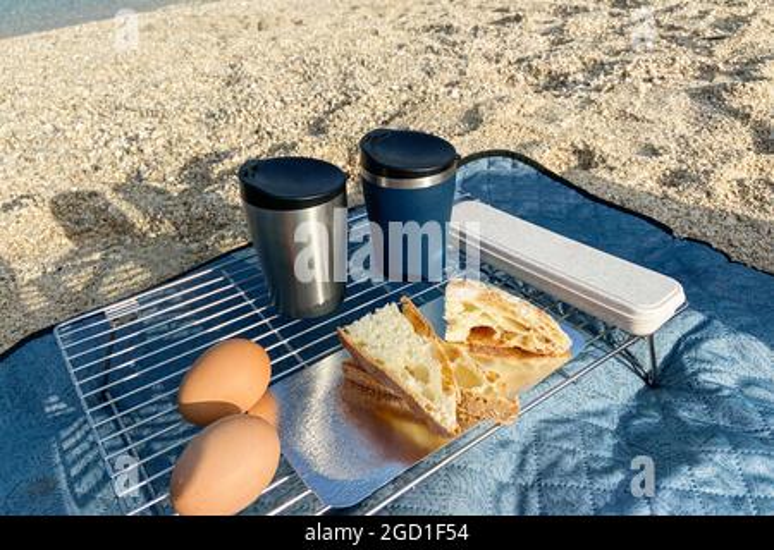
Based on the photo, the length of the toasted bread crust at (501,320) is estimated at 9 centimeters.
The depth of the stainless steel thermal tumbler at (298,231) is 66 centimeters.
